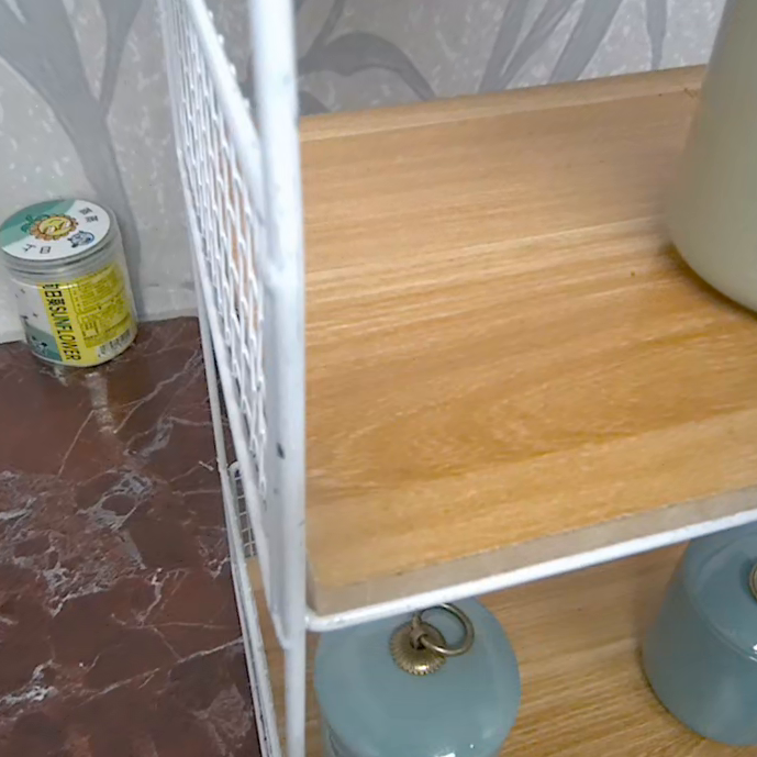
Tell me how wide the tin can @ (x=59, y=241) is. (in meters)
Approx. 0.079 meters
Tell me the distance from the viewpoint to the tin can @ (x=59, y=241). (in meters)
Approx. 0.503 meters
